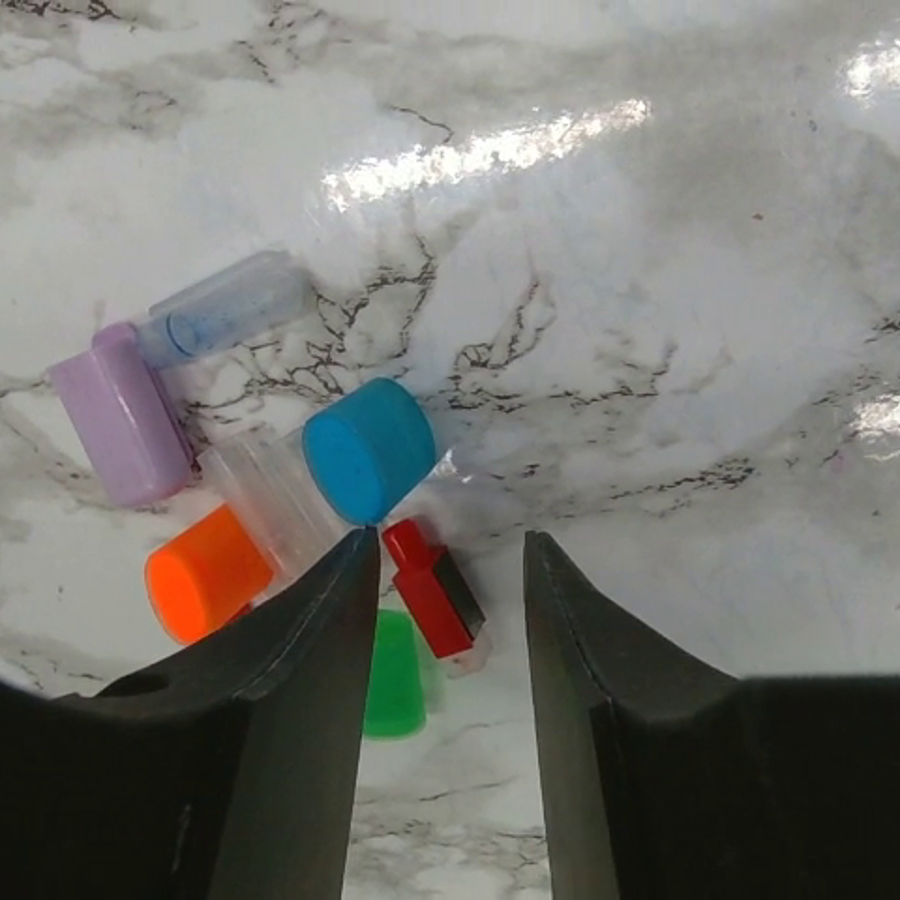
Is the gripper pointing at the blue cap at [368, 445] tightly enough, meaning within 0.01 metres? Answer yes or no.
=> No
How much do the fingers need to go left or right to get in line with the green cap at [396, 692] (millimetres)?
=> Left: 16 millimetres
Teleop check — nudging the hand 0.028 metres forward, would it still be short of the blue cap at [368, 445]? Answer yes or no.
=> No
